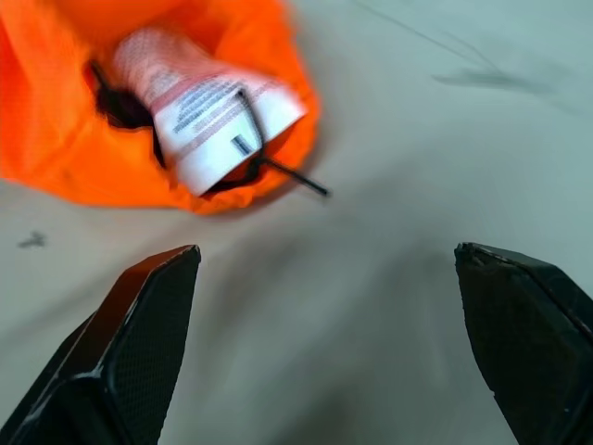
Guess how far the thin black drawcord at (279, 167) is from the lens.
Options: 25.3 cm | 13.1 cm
13.1 cm

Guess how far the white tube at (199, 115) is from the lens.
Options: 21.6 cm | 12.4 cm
12.4 cm

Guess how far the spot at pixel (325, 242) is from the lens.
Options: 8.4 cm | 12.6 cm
12.6 cm

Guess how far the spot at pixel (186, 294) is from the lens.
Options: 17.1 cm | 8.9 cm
8.9 cm

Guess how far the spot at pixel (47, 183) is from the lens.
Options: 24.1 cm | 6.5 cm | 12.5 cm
12.5 cm

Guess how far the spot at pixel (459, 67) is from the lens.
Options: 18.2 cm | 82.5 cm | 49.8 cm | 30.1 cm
18.2 cm

